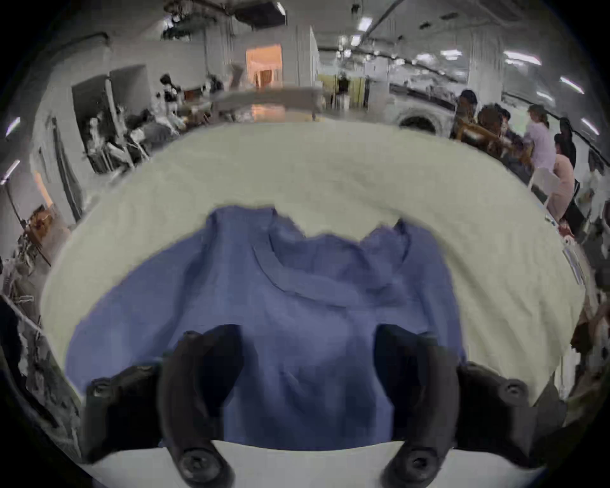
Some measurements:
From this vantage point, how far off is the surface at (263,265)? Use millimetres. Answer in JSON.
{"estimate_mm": 155}
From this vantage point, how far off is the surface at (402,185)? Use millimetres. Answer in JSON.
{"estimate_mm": 255}
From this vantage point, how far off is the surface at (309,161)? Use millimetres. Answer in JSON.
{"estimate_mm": 300}
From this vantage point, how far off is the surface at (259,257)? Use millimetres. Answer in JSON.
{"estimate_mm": 160}
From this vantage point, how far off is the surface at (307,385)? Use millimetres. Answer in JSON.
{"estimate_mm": 97}
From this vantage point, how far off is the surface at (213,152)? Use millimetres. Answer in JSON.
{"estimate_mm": 358}
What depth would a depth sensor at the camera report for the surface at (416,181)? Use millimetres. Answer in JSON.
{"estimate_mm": 270}
